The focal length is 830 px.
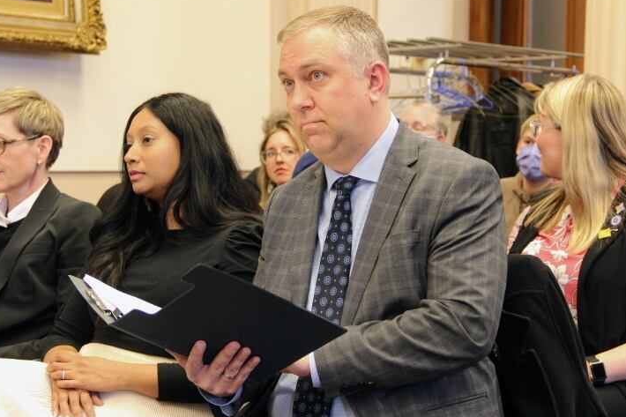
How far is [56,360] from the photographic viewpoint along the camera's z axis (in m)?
2.26

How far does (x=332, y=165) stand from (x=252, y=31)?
11.6 feet

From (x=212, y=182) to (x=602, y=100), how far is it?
1270 millimetres

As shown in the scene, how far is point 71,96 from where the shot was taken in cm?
461

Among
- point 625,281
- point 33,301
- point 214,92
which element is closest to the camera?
point 625,281

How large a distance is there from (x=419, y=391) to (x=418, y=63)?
4.18 metres

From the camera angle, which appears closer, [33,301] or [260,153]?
[33,301]

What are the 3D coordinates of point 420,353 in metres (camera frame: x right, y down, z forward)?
(0.22, 0.29, 1.68)

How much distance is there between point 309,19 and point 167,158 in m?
0.84

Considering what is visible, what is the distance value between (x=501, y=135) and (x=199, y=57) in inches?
74.2

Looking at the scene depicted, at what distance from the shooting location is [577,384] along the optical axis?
6.08ft

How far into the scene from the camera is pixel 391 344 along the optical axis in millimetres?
1693

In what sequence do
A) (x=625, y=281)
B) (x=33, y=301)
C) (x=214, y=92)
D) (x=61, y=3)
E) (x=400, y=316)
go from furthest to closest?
(x=214, y=92) → (x=61, y=3) → (x=33, y=301) → (x=625, y=281) → (x=400, y=316)

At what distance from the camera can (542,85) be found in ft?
18.0

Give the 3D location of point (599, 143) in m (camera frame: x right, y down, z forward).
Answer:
(0.92, -0.21, 2.67)

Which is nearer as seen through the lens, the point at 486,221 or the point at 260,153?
the point at 486,221

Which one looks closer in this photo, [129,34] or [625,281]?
[625,281]

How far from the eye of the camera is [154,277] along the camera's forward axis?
246 cm

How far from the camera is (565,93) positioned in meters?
2.74

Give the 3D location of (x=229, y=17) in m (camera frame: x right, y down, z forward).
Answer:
(-0.52, -1.20, 5.22)

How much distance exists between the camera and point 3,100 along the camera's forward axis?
3.23m

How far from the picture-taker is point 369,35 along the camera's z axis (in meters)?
1.90

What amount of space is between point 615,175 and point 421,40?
2.59 m
